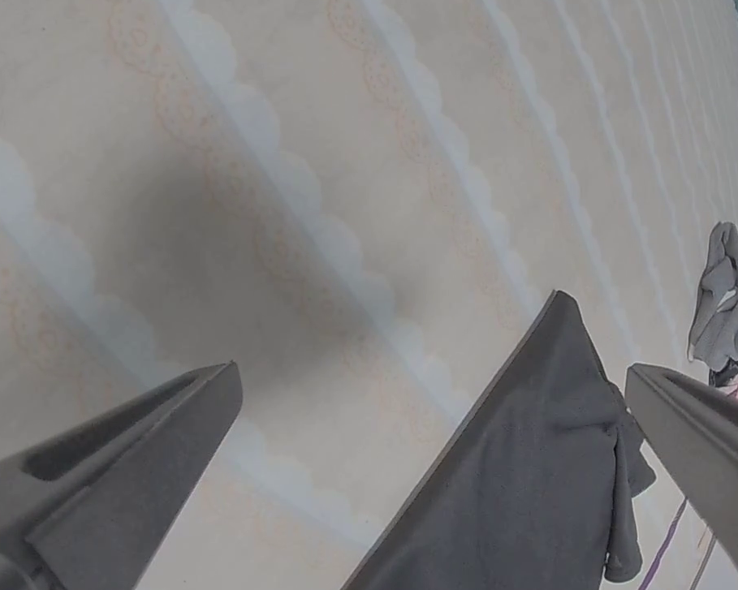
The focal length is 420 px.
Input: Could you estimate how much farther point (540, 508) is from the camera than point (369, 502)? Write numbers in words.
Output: seven centimetres
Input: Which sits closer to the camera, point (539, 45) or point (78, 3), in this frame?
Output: point (78, 3)
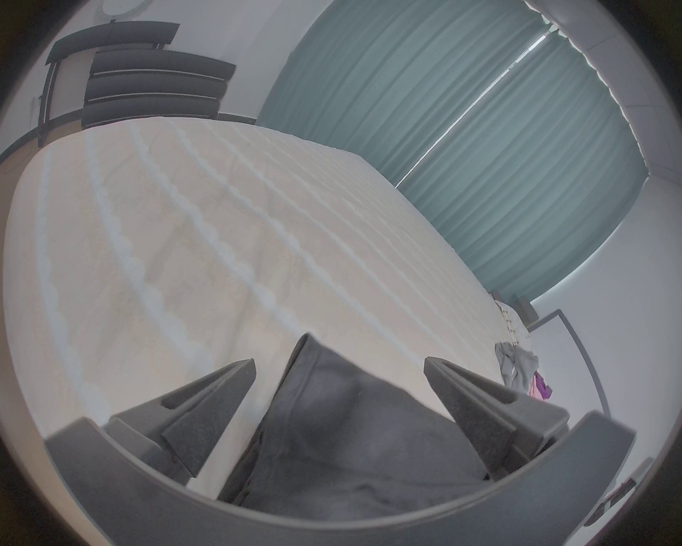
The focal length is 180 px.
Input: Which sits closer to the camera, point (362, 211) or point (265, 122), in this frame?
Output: point (362, 211)
